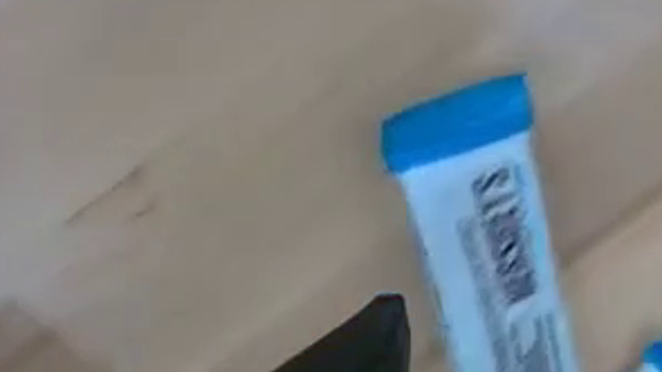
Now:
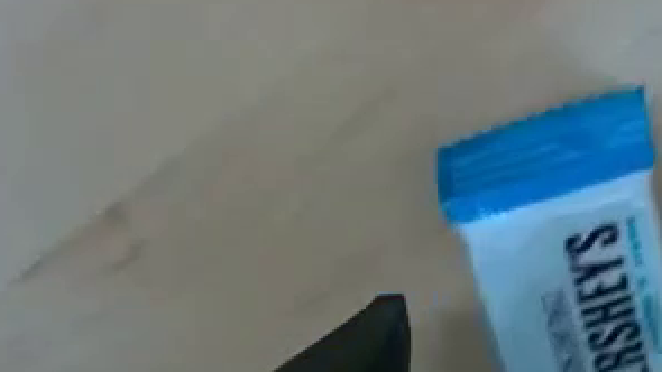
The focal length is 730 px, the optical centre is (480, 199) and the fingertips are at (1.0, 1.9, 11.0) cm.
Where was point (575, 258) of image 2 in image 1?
[479, 195]
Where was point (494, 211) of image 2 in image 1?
[422, 164]
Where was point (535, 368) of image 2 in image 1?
[454, 274]
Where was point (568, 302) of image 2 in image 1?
[475, 225]
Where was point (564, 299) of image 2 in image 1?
[472, 223]
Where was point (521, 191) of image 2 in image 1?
[439, 149]
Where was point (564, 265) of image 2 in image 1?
[471, 200]
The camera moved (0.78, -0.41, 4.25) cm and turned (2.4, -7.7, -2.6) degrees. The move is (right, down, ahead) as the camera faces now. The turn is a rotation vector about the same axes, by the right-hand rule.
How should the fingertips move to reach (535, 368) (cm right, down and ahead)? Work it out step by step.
Same point in image 1: (454, 274)
Lens distortion: small
Corrected for the turn = (454, 274) rotated by (-2.4, 7.7, 2.6) degrees = (548, 306)
Parallax in y = 306 - 368 = -62 px
Pixels from centre = 306 - 199 = 107 px
Depth = (focal length × move down - pixels from centre × move ahead) / parallax = (730 × (-0.41) - 107 × 4.25) / (-62) = (-299.3 - 454.75) / (-62) = -754.05 / (-62) = 12.2 cm
Right of the camera = (x - centre x) × depth / focal length = (535 - 480) × 12.2 / 730 = 0.9 cm
Down from the camera = (y - centre y) × depth / focal length = (368 - 199) × 12.2 / 730 = 2.8 cm
From the fingertips = (right, down, depth) - fingertips = (0.9, 2.8, 12.2) - (1.0, 1.9, 11.0) = (-0.1, 0.9, 1.2) cm
Is that point where the fingertips would close? maybe
